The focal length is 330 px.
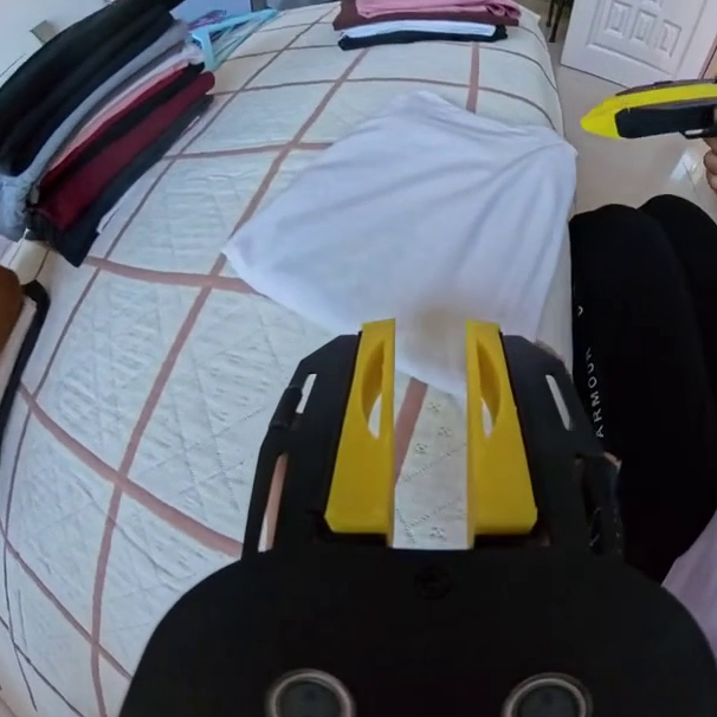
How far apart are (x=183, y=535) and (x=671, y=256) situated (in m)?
0.502

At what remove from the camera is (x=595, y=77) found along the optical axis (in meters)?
1.225

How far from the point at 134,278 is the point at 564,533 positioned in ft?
1.277

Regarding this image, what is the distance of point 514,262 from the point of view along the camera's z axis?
218 millimetres

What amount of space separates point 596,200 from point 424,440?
1.300 meters

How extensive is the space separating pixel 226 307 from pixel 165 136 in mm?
343

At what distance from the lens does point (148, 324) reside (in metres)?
0.275

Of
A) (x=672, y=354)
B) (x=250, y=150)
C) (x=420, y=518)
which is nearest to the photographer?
(x=420, y=518)

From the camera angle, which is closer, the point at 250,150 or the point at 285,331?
the point at 285,331

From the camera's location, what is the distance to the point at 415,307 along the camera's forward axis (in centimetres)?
21.8

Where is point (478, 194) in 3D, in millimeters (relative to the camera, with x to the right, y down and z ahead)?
(96, -135, 240)

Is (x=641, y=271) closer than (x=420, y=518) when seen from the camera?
No

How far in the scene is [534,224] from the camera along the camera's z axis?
22.5 centimetres

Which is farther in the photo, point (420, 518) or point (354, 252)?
point (354, 252)

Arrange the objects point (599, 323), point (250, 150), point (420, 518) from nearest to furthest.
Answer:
point (420, 518), point (599, 323), point (250, 150)

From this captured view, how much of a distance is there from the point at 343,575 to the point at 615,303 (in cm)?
33.9

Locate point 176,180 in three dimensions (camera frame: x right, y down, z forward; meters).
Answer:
(-0.239, -0.215, 0.356)

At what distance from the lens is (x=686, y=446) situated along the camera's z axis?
18.8 cm

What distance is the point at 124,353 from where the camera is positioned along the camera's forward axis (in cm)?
27.1

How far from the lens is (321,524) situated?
68 mm

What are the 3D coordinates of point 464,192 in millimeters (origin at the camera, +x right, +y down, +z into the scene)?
(84, -137, 243)

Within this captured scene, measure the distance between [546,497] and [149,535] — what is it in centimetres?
26.7

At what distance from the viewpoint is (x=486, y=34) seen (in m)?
0.375
